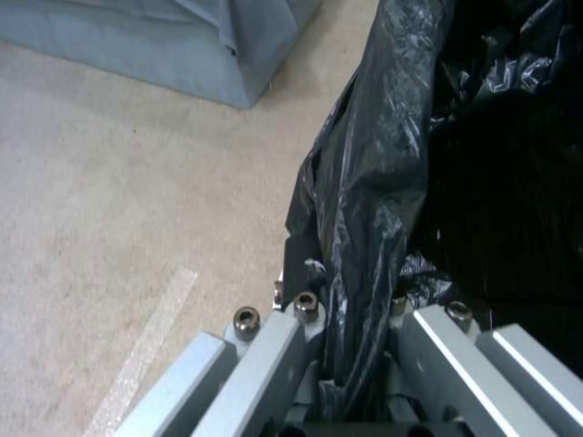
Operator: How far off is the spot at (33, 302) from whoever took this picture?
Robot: ~22.2 inches.
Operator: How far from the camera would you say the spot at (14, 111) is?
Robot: ~35.4 inches.
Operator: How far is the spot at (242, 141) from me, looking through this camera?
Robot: ~27.1 inches.
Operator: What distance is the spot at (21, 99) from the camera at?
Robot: ~36.4 inches.
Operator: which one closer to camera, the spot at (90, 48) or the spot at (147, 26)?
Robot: The spot at (147, 26).
